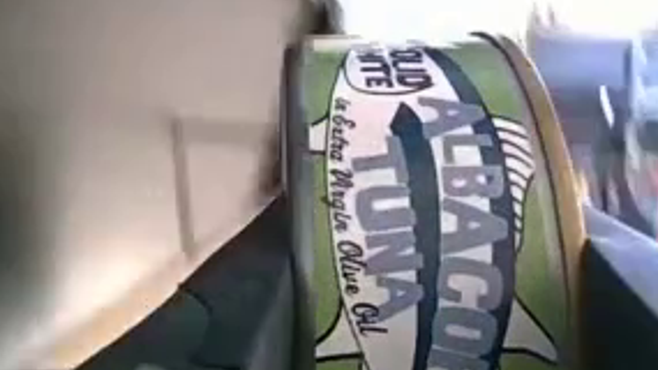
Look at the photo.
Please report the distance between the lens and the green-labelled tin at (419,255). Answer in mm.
I'd say 82 mm.
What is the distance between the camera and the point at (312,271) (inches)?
It's roughly 3.3 in from the lens.
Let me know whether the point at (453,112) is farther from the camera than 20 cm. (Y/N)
N
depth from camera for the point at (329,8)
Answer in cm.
I'd say 70.8 cm.
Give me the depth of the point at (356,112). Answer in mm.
About 90 mm from the camera.
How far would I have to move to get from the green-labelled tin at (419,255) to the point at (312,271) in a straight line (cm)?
Looks like 1.2 cm.
